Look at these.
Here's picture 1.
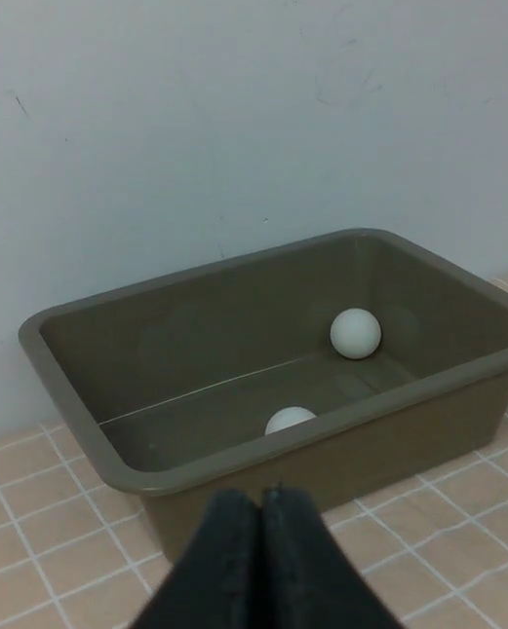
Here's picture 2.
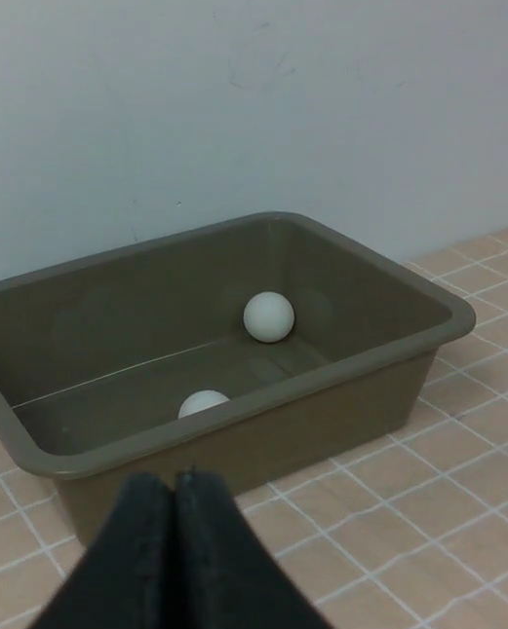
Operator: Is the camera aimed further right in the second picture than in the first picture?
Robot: Yes.
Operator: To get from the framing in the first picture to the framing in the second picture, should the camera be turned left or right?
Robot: Right.
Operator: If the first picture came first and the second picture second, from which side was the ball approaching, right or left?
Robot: Right.
